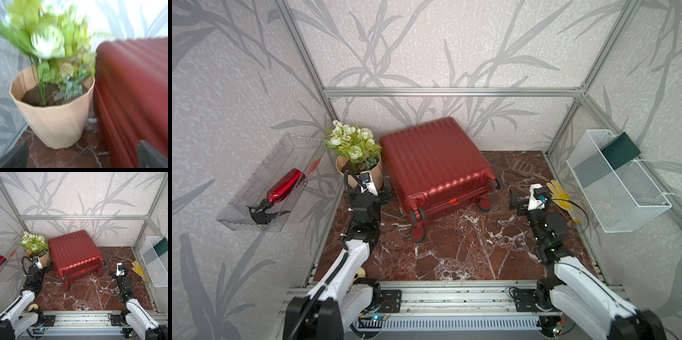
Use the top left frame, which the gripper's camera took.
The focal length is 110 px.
Q1. How far apart sideways are the gripper tips and the flower pot @ [55, 119], and in what direction? I need it in inches.
A1. 2.0 inches left.

Q2. Let me know the depth of the flower pot @ [55, 119]. I need it in inches.
A2. About 8.2 inches.

